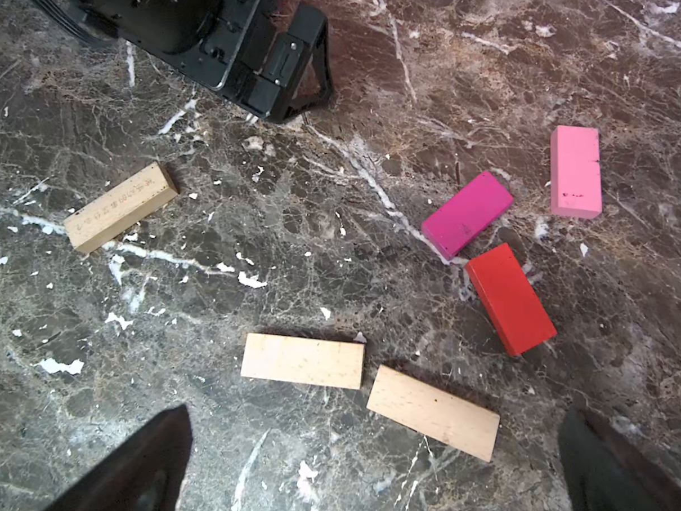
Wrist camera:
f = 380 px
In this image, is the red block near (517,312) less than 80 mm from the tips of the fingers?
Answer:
no
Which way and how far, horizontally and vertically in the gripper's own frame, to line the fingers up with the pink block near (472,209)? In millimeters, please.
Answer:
right: 68 mm, down: 28 mm
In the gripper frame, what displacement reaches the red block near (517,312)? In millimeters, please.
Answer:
right: 90 mm, down: 72 mm, forward: 125 mm
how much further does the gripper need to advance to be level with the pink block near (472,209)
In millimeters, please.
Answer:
172 mm
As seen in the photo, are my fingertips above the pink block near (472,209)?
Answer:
no
